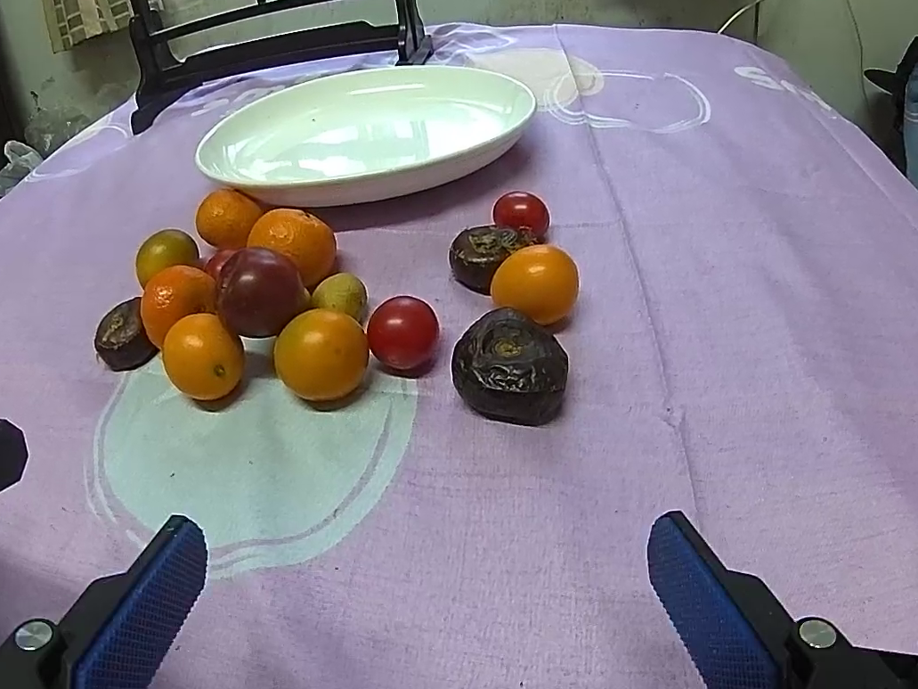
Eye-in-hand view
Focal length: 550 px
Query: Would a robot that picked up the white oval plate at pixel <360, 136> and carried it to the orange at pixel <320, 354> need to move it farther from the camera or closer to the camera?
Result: closer
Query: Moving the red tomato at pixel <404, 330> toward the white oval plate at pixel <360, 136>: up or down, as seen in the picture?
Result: up
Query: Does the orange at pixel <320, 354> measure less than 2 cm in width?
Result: no
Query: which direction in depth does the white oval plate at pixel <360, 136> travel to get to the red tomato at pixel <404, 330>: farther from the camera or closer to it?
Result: closer
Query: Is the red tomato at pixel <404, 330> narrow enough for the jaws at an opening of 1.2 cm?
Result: no
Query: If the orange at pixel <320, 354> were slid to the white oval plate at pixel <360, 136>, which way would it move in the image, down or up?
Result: up
